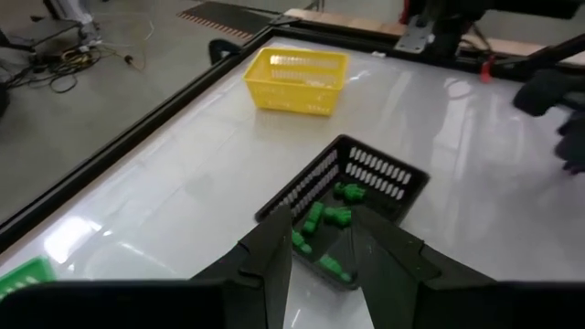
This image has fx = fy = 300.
- Give me the in-plane correction for aiming the gripper at the green basket at (33, 273).
- left: 23.1 cm, down: 11.3 cm
- Is the black basket at (348, 164) sitting left or right of the fingertips?
- right
- Is the green basket at (33, 273) beyond where the jaws end up after a 5 cm advance along their pointing direction? Reply YES or NO.
- YES
- What is the projected distance from the fingertips to the black basket at (348, 164) along the approach direction?
- about 24.7 cm
